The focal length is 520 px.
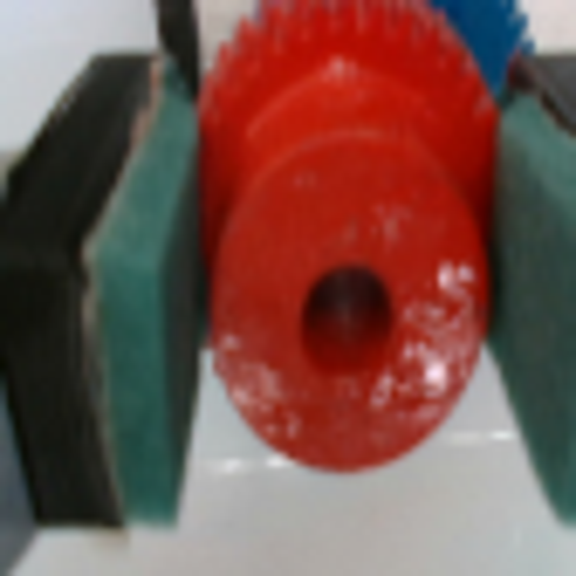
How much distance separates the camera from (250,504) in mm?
341

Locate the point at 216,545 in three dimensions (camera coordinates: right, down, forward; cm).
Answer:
(-5.5, 18.8, 35.6)

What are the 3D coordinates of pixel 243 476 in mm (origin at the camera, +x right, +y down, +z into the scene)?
(-32, 125, 334)

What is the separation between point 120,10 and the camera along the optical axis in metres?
0.298

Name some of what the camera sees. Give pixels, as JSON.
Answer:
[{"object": "round red plastic toothed gear", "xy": [332, 277]}]

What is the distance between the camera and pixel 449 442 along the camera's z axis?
1.070 ft

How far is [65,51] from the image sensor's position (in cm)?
30.1

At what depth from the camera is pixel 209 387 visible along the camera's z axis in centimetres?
31.8

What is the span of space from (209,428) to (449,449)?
158 millimetres

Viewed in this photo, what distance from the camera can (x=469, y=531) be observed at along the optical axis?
0.357 m

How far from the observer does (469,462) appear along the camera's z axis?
0.332 m

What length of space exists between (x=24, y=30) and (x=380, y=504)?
1.296 ft

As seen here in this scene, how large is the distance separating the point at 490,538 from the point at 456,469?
0.280 feet

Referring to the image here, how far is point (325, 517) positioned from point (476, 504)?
11.0 cm

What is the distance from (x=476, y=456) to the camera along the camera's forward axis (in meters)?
0.330
